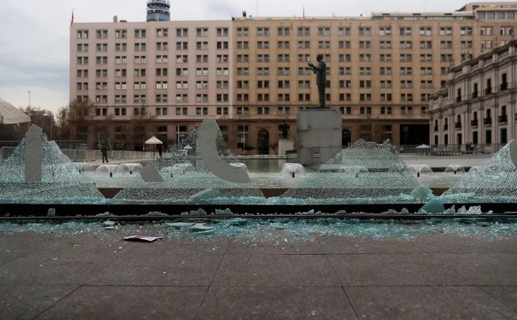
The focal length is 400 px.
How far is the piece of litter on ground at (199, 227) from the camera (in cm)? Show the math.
Opposite edges: (189, 227), (213, 227)
Physical size ≈ 34.6 cm
Size in pixels = 213 - 189 = 24 px
Distance from the camera = focal length * physical size / size in pixels = 400 * 34.6 / 24 = 576.7 cm
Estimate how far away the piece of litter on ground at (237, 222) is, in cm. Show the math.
Opposite edges: (228, 221), (247, 221)
Physical size ≈ 30.5 cm
Size in pixels = 247 - 228 = 19 px
Distance from the camera = focal length * physical size / size in pixels = 400 * 30.5 / 19 = 642.1 cm
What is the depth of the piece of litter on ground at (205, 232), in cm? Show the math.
Opposite edges: (194, 233), (214, 231)
Physical size ≈ 28.5 cm
Size in pixels = sqrt((214 - 194)^2 + (233 - 231)^2) = 20 px
Distance from the camera = focal length * physical size / size in pixels = 400 * 28.5 / 20 = 570.0 cm
